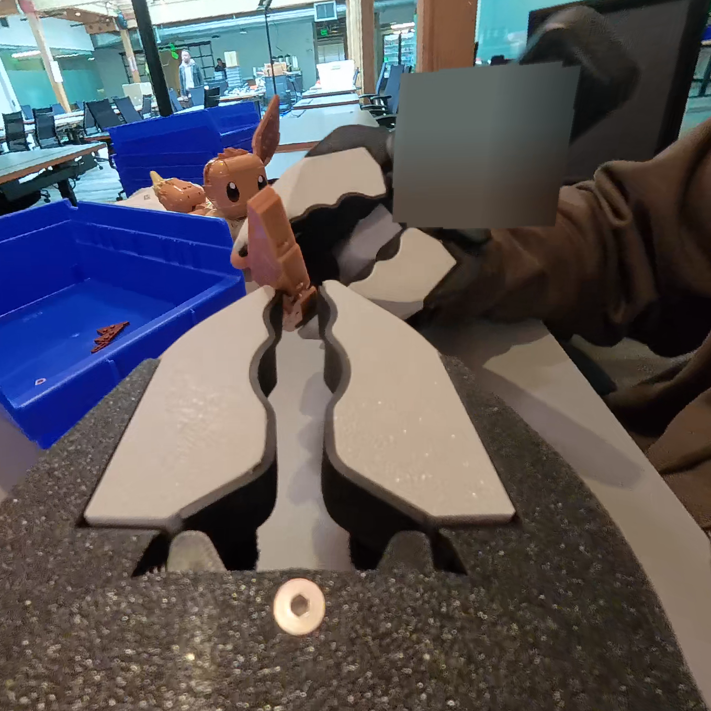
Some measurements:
Operator: Estimate how far from the lens the blue bin near [46, 295] is. I need it in inches.
Robot: About 18.3 inches from the camera.
Operator: I want to know how far the blue bin near [46, 295] is from pixel [460, 316]. I need it in inches.
Robot: Looks like 18.7 inches.
Operator: Camera-to-pixel [589, 149] range (inches)?
Robot: Around 32.0 inches.
Operator: More than 10 inches between the camera and pixel [593, 184]? Answer yes or no.
Robot: yes
